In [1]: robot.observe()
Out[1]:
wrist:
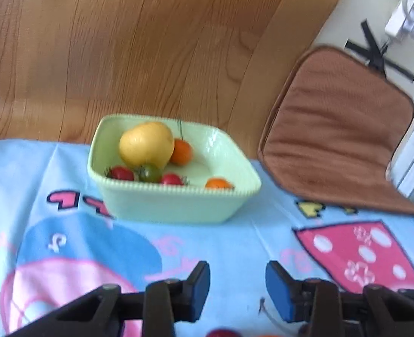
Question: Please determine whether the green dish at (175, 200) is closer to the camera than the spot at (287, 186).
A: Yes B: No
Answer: A: Yes

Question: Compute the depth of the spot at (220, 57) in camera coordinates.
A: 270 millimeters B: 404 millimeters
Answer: B: 404 millimeters

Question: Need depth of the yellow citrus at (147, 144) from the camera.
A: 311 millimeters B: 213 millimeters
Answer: A: 311 millimeters

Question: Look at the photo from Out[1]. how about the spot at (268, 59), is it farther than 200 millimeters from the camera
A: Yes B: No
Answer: A: Yes

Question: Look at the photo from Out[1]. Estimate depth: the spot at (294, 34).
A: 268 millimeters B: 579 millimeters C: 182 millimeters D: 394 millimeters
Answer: D: 394 millimeters

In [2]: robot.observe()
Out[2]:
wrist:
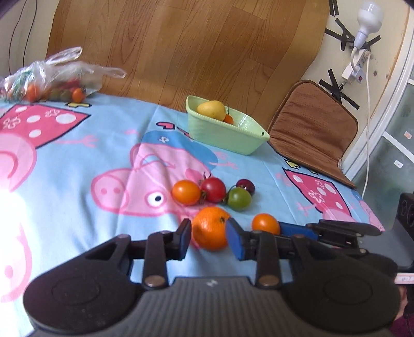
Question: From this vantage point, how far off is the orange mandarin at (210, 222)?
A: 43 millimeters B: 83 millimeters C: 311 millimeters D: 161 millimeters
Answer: D: 161 millimeters

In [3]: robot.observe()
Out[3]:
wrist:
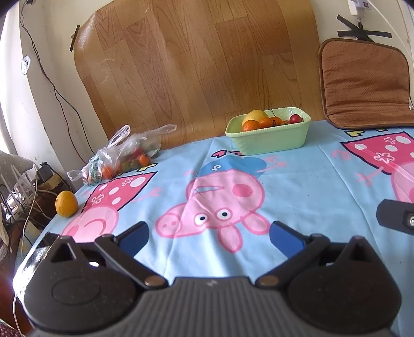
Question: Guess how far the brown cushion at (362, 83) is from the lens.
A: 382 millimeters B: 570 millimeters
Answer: A: 382 millimeters

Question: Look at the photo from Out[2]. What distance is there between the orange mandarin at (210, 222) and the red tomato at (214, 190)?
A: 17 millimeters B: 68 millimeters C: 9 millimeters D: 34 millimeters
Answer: B: 68 millimeters

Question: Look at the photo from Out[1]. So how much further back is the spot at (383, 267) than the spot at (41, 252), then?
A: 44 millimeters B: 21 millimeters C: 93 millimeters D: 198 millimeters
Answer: C: 93 millimeters

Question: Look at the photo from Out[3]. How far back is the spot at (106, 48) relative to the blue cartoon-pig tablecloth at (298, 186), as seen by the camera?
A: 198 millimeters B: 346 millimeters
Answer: A: 198 millimeters

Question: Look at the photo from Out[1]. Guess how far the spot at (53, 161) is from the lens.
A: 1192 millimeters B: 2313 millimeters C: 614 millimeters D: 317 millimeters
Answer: D: 317 millimeters

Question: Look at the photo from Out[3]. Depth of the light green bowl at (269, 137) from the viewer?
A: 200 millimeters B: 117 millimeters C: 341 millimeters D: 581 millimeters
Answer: C: 341 millimeters

